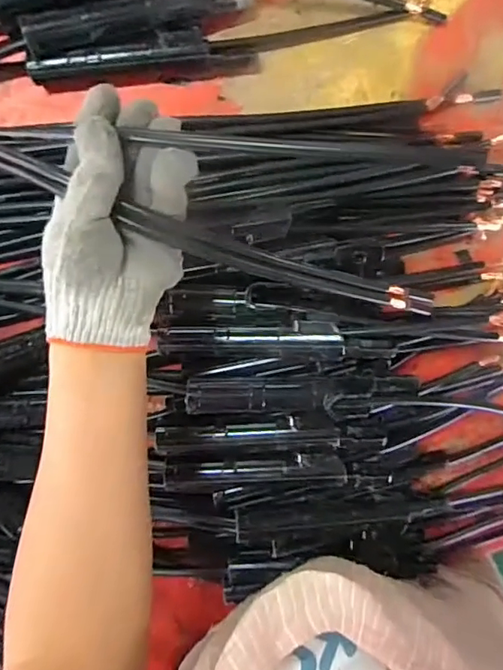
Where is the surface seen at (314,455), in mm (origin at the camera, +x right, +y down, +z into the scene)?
(53, 102, 458)

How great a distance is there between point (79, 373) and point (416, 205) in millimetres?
346

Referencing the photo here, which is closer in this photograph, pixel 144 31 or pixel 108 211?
pixel 108 211

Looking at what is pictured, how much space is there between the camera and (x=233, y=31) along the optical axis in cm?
48.5

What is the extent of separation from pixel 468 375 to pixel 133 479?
1.029 ft

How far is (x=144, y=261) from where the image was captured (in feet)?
1.122

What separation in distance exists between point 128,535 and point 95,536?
0.064ft

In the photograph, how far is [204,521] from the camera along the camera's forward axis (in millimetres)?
531

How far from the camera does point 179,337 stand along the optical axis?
44.4 cm

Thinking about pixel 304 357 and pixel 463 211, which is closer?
pixel 304 357

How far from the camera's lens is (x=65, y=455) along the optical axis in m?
0.341

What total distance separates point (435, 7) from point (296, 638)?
1.718 ft

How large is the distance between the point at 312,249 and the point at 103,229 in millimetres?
188

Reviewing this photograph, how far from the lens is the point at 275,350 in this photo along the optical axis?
429 mm

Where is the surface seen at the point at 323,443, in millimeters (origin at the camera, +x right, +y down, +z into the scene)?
(61, 90, 450)

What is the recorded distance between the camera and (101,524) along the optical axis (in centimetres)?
33.9

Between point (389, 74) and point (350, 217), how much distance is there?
0.142m

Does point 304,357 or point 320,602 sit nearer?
point 320,602

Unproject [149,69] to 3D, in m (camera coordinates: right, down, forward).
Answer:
(-0.093, -0.241, 0.477)

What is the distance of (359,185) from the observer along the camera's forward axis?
0.488 m

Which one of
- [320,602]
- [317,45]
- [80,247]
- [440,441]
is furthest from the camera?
[440,441]

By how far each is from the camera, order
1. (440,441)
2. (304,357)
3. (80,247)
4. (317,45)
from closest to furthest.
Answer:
(80,247), (304,357), (317,45), (440,441)

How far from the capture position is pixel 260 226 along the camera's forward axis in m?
0.467
